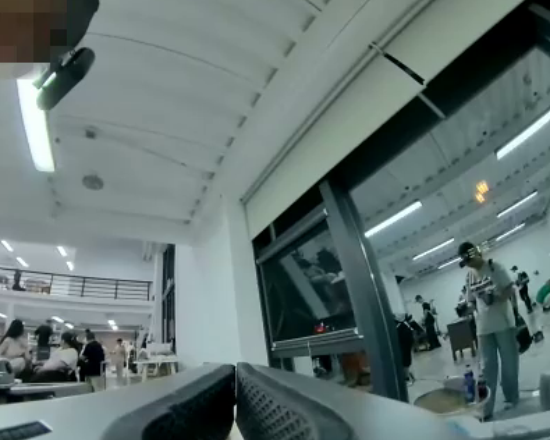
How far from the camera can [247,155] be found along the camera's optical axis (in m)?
1.840

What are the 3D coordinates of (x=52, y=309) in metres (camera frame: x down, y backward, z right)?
(2.766, -4.288, -7.595)

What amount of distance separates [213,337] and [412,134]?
235.6 cm

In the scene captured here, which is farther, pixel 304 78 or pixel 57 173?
pixel 57 173

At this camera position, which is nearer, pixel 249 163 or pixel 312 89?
pixel 312 89

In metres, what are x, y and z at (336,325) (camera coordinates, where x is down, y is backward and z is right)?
(0.651, -1.229, 0.411)

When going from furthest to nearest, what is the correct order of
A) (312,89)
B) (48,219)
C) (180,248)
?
1. (180,248)
2. (48,219)
3. (312,89)

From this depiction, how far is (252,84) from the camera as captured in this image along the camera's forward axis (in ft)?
5.319

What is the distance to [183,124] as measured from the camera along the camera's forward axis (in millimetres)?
1740

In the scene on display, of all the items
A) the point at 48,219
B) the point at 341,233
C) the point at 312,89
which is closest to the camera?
the point at 341,233

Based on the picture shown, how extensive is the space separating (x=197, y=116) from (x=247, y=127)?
0.451m

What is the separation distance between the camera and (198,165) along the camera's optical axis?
2152 mm

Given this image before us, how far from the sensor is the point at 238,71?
1.513 meters

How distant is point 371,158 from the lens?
151.2 centimetres

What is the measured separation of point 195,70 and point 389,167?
8.342ft

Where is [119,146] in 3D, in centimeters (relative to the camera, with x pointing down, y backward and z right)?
(-77.7, -168.3, -145.3)

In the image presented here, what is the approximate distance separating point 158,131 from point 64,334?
3035 mm

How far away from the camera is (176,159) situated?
201.3cm

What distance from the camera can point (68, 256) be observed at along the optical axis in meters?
5.204

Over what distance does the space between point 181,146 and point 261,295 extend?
161.9cm

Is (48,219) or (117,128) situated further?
(48,219)

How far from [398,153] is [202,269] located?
2240 millimetres

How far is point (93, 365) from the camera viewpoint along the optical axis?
2322 mm
